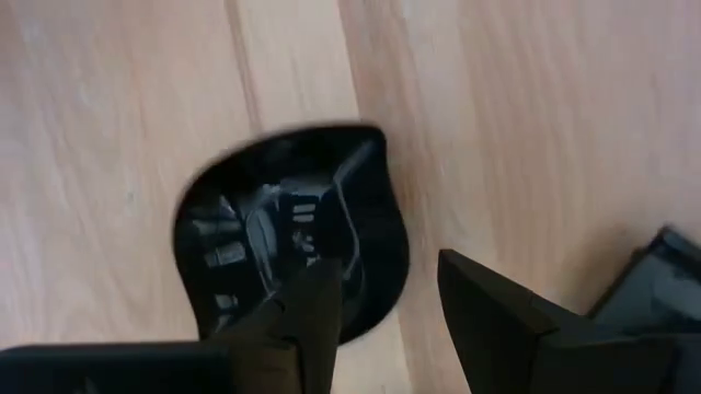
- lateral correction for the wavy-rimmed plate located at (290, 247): left
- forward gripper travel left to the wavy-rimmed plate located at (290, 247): 0.024 meters
